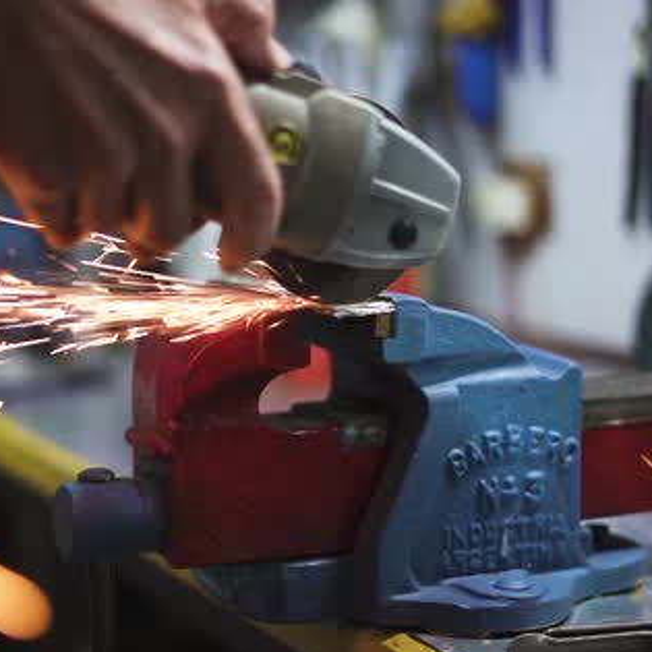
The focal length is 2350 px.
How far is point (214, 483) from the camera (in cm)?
118.2
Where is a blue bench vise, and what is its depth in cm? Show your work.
Pixel: (361, 475)
Edge pixels: (63, 487), (646, 553)
Size in the image = sqrt((646 - 63)^2 + (553 - 487)^2) = 587 px
Actual size ≈ 30.0 cm
Depth = focal length * actual size / size in the image = 2350 * 30.0 / 587 = 120.1 cm
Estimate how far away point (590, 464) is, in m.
1.28
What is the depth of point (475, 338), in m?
1.21
